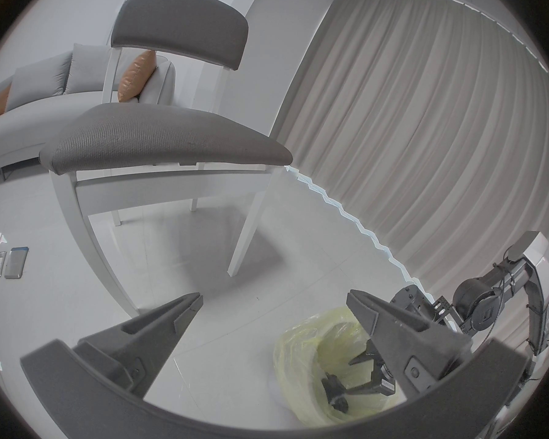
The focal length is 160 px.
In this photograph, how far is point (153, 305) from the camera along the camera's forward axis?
0.35 meters

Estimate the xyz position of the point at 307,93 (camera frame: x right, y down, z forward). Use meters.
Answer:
(0.389, -1.456, 1.513)

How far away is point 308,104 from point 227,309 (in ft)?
6.49

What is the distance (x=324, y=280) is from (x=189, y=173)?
0.69 meters

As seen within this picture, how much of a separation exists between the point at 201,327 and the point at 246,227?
0.31 meters

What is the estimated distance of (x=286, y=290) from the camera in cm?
57.3

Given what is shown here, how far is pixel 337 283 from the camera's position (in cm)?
70.4

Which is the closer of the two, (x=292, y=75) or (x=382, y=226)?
(x=382, y=226)

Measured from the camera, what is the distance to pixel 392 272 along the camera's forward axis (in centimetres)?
99.5

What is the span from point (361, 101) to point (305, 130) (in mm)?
678

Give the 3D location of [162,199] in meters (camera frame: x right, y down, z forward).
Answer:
(-0.154, -0.026, 0.189)

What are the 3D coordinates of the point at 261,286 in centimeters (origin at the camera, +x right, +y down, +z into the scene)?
(-4.4, 24.2, 54.7)

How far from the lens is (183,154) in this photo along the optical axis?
0.499 feet

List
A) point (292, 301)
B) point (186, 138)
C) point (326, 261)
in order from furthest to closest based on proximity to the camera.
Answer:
point (326, 261)
point (292, 301)
point (186, 138)

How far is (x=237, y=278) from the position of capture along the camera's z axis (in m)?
0.54

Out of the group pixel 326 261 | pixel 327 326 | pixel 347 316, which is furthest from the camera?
pixel 326 261

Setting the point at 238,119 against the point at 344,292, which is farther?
the point at 238,119

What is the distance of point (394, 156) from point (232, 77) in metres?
1.70

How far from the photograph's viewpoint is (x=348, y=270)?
80.9 centimetres

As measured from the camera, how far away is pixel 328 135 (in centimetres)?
145.9

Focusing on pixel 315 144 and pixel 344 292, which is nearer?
pixel 344 292

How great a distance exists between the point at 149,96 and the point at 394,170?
1746 mm

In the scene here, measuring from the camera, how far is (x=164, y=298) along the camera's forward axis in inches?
14.77
